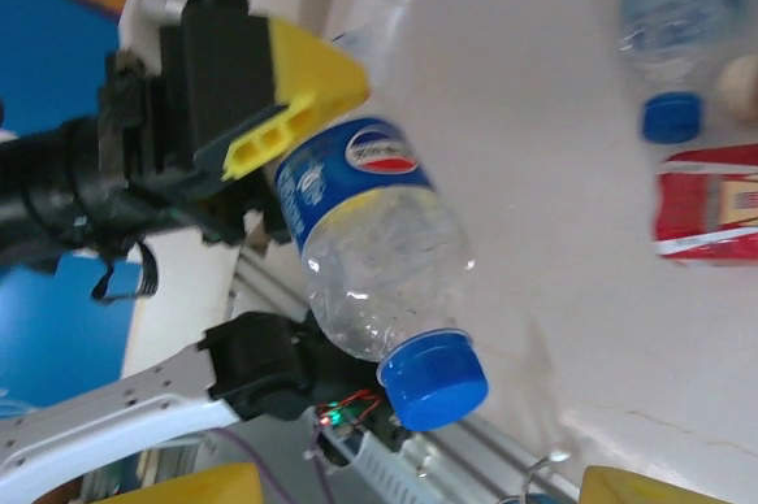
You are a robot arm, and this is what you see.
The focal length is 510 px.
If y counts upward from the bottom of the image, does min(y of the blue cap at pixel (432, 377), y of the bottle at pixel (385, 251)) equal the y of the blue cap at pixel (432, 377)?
yes
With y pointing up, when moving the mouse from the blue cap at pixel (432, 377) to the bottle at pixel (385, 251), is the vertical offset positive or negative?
positive
